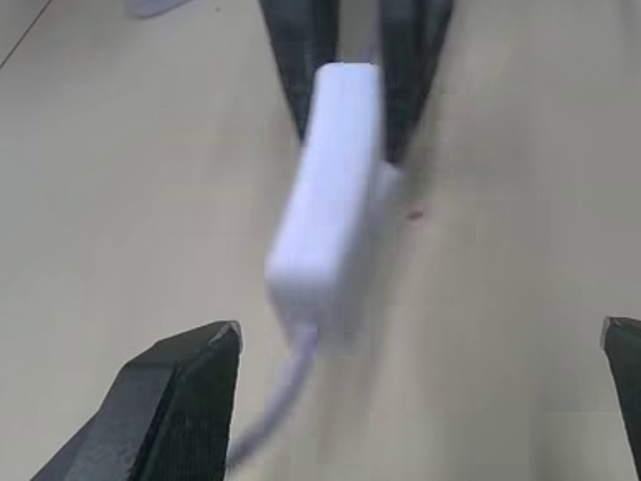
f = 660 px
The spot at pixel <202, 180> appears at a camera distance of 0.251 m.
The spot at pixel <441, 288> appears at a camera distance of 0.191 m.
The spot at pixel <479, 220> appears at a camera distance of 0.201 m.
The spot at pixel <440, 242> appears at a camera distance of 0.201 m.
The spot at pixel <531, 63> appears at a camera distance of 0.236 m.
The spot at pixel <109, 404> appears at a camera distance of 0.072 m.
